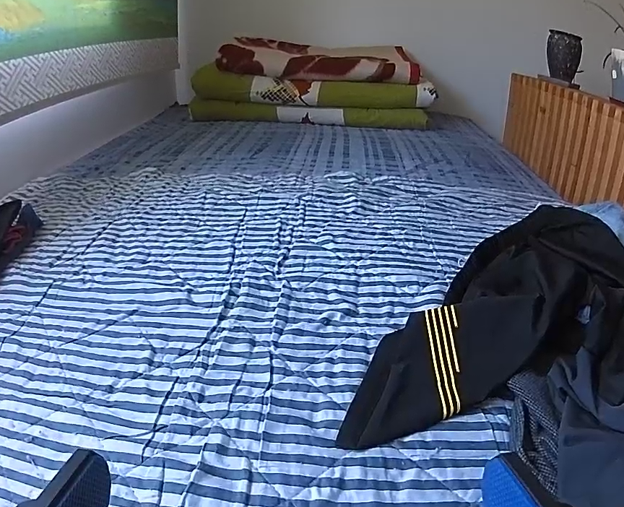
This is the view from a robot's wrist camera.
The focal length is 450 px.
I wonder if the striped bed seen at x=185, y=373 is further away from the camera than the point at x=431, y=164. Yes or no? No.
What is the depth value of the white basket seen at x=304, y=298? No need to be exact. No white basket in this image.
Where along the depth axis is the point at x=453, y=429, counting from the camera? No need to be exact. Roughly 15 inches.
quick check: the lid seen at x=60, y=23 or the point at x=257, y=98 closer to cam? Lid not found.
